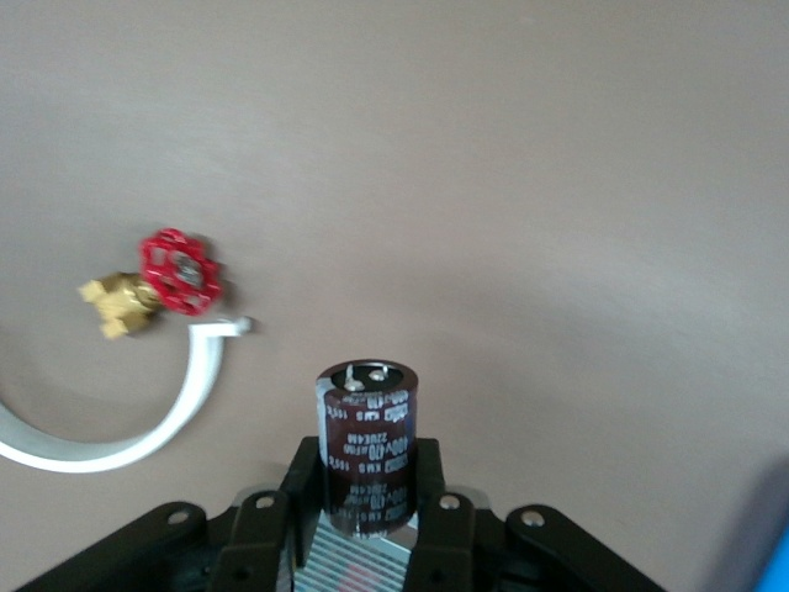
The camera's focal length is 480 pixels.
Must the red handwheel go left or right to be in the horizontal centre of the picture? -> right
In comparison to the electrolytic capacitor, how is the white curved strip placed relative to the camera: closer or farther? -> farther
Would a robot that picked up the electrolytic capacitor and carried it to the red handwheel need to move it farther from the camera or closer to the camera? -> farther
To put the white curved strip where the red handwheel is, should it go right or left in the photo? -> right
